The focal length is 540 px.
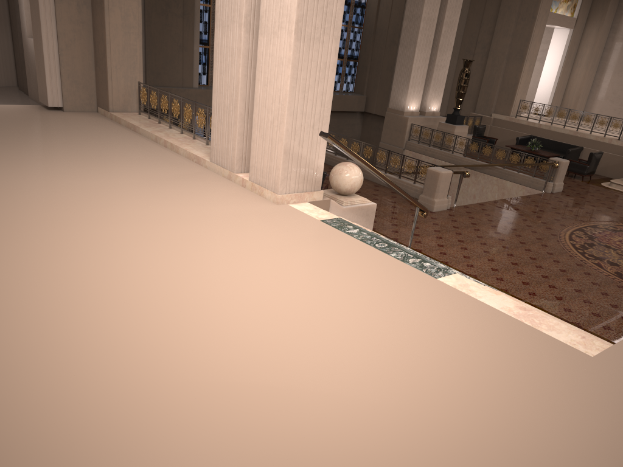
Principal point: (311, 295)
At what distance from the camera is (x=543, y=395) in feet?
11.9

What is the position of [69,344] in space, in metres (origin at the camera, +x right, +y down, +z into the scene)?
(-1.58, 0.32, 3.50)

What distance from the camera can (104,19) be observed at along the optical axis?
9903 millimetres

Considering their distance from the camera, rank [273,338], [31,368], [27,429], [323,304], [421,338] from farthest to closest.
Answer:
[323,304] > [421,338] > [273,338] > [31,368] > [27,429]

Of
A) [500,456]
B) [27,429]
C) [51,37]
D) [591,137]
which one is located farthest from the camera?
[591,137]

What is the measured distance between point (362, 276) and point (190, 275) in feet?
5.20

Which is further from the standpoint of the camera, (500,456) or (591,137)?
(591,137)

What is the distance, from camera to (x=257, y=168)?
7.00 m

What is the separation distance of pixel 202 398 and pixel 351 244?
310cm

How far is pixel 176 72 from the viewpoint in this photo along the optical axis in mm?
18537

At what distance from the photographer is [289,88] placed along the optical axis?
6214mm

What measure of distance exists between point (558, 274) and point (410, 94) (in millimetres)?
10096

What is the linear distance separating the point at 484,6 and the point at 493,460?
20.4 m

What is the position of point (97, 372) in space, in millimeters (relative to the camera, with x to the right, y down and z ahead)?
(-1306, 473, 3274)

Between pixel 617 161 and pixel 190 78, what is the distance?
14375 millimetres

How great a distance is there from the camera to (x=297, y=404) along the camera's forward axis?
10.6 feet

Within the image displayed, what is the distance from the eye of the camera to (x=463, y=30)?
2002 centimetres

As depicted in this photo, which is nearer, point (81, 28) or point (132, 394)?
point (132, 394)

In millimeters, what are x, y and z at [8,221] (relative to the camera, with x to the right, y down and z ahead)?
(-2977, -728, 5272)

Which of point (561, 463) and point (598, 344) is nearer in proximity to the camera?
point (561, 463)

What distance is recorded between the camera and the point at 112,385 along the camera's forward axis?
3181 mm

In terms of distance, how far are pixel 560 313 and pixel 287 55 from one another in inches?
189

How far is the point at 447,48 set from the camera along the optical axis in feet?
55.2
